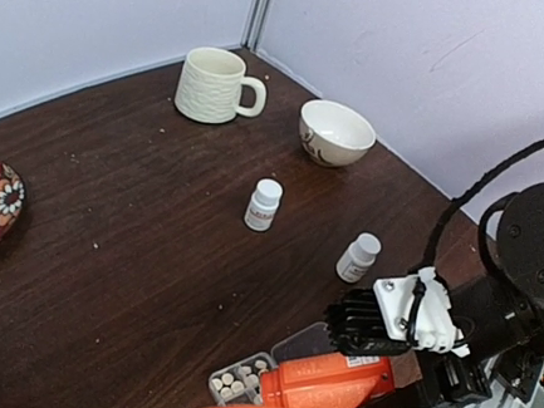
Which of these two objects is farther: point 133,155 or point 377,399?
point 133,155

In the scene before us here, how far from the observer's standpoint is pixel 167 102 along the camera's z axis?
650 millimetres

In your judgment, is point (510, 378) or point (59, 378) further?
point (510, 378)

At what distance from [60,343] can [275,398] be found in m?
0.207

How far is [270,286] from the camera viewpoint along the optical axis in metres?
0.459

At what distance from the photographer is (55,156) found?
1.655 feet

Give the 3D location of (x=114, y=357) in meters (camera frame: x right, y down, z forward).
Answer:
(-0.145, 0.140, 0.353)

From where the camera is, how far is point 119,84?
2.146ft

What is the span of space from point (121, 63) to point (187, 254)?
0.420 m

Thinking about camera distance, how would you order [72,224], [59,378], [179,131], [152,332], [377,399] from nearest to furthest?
[377,399] → [59,378] → [152,332] → [72,224] → [179,131]

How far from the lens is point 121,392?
331mm

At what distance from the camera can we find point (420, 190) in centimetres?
67.7

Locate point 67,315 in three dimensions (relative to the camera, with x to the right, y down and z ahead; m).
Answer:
(-0.198, 0.106, 0.364)

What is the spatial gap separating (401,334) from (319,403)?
0.380 feet

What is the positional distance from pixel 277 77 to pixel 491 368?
627 mm

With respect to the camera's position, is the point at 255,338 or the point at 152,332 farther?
the point at 255,338

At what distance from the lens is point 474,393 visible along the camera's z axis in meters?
0.233

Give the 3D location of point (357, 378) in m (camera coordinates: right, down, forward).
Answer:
(0.065, 0.128, 0.292)

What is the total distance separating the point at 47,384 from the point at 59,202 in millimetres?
223

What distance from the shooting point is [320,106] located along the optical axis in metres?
0.643

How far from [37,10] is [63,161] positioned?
23.3 centimetres

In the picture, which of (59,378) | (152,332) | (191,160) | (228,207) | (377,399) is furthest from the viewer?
(191,160)

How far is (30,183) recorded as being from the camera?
46.2 cm
